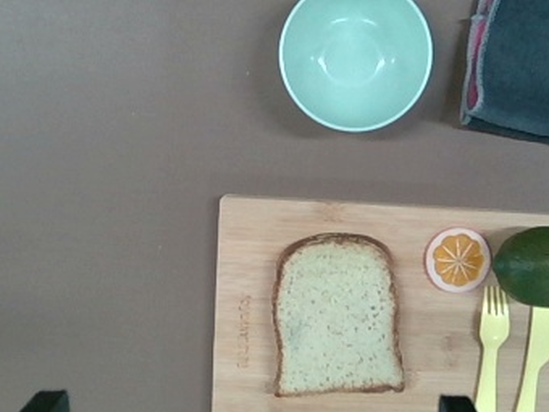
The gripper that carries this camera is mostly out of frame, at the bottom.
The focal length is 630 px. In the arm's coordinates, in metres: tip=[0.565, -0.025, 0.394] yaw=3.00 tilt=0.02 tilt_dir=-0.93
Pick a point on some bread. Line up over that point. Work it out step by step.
Bread: pixel (335, 298)
Going straight down, the gripper lands at: (290, 206)
Error right in the picture ≈ 0.039 m
Error up in the picture ≈ -0.082 m
Picture right, in the arm's axes = (cos(yaw), sin(yaw)) = (cos(3.00), sin(3.00)) = (-0.990, 0.141)
Picture up, in the arm's axes = (-sin(yaw), cos(yaw)) = (-0.141, -0.990)
Move = error right × picture right + error up × picture up = 0.039 × (-0.990, 0.141) + (-0.082) × (-0.141, -0.990) = (-0.027, 0.087) m
Goal = tip + move = (0.565, -0.025) + (-0.027, 0.087) = (0.538, 0.062) m
Distance to move = √((-0.027)² + 0.087²) = 0.091 m
Lined up to begin with (within 0.02 m)? 0.091 ≥ 0.02, so no
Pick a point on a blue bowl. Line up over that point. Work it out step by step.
Blue bowl: pixel (356, 47)
Going straight down, the gripper lands at: (290, 206)
Error right in the picture ≈ 0.057 m
Error up in the picture ≈ 0.135 m
Picture right, in the arm's axes = (cos(yaw), sin(yaw)) = (cos(3.00), sin(3.00)) = (-0.990, 0.141)
Picture up, in the arm's axes = (-sin(yaw), cos(yaw)) = (-0.141, -0.990)
Move = error right × picture right + error up × picture up = 0.057 × (-0.990, 0.141) + 0.135 × (-0.141, -0.990) = (-0.075, -0.126) m
Goal = tip + move = (0.565, -0.025) + (-0.075, -0.126) = (0.490, -0.151) m
Distance to move = √((-0.075)² + (-0.126)²) = 0.147 m
Lined up to begin with (within 0.02 m)? 0.147 ≥ 0.02, so no
